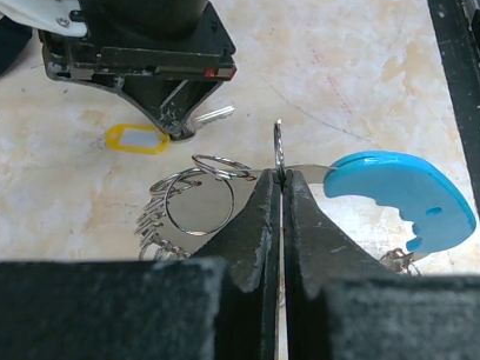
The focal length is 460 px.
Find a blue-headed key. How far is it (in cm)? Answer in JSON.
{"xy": [399, 181], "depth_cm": 15.7}
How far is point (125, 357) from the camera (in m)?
0.03
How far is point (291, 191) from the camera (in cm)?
12.4
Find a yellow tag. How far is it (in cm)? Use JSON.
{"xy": [146, 140], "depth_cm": 33.9}
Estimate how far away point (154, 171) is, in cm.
32.6
